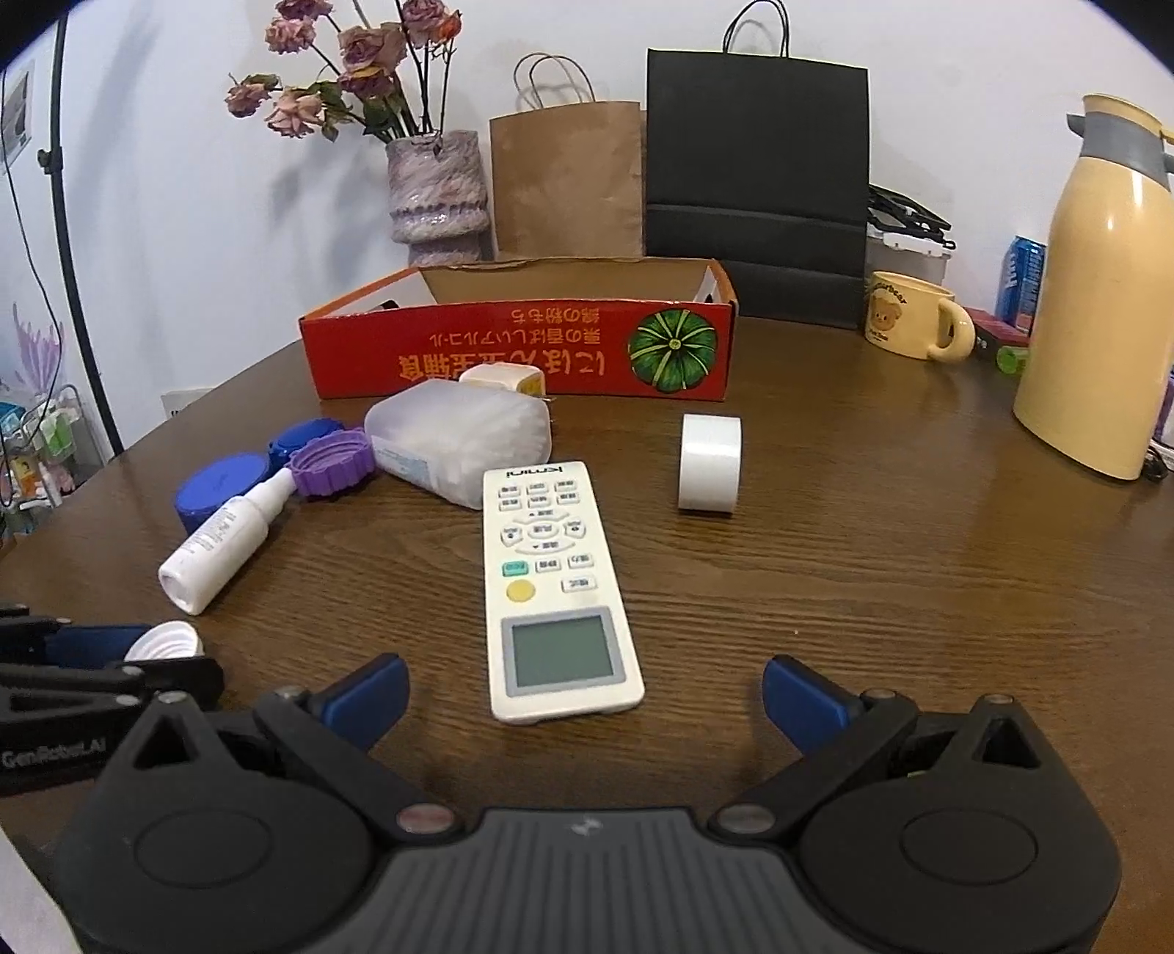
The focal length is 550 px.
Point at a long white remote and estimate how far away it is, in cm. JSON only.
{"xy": [556, 624], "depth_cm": 17.9}
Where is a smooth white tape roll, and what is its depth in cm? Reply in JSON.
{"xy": [711, 442], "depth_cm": 22.7}
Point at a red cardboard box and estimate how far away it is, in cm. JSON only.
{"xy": [605, 326], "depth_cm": 33.8}
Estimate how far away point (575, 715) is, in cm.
16.6
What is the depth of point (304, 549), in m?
0.239
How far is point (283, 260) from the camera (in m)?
0.774
